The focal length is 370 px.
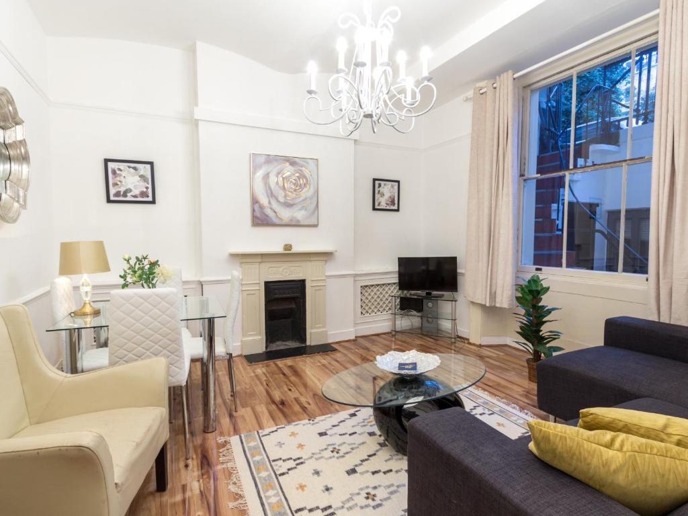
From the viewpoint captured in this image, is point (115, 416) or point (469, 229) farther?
point (469, 229)

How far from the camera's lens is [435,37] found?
141 inches

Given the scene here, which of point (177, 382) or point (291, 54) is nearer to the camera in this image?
point (177, 382)

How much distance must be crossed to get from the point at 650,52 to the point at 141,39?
14.8 ft

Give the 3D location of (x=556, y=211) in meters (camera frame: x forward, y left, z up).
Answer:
(3.76, -2.15, 0.47)

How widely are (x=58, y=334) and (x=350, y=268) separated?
300cm

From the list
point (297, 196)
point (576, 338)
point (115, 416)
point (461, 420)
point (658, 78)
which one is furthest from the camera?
point (297, 196)

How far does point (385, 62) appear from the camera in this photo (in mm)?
2273

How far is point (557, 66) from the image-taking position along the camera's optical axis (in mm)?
3584

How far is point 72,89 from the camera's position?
346 centimetres

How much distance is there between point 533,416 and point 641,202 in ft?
6.55

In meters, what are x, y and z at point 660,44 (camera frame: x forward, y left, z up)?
(2.66, -2.27, 1.53)

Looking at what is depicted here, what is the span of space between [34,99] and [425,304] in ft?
14.5

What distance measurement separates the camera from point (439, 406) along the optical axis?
2.14 metres

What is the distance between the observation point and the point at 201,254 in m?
3.86

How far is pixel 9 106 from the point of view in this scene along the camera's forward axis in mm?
2238

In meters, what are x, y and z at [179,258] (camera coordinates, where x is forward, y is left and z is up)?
(3.91, 1.73, 0.00)

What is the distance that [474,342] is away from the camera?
4.28 metres

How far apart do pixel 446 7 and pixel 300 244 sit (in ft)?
8.74

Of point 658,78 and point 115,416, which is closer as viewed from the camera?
point 115,416

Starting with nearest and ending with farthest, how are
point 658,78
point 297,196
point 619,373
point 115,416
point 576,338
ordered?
point 115,416 < point 619,373 < point 658,78 < point 576,338 < point 297,196

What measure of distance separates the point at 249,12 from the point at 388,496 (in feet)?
12.1

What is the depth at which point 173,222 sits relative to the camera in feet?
12.7
